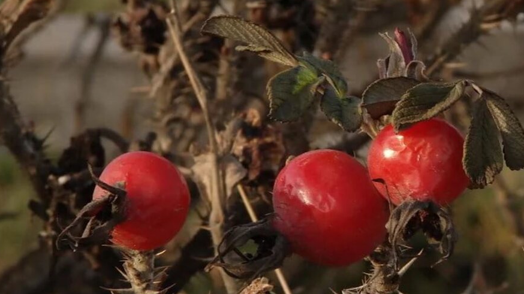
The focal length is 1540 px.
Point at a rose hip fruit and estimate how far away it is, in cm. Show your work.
Position in the image: (329, 208)
Endpoints: (290, 161), (367, 254)
Apparent span = √((367 − 290)² + (254 − 161)²) = 121 px
True span ≈ 2.3 cm
Depth = focal length × true span / apparent span = 1540 × 2.3 / 121 = 29.3 cm
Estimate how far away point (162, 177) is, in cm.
30.1
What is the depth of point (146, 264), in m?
0.309
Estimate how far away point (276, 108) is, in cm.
29.4
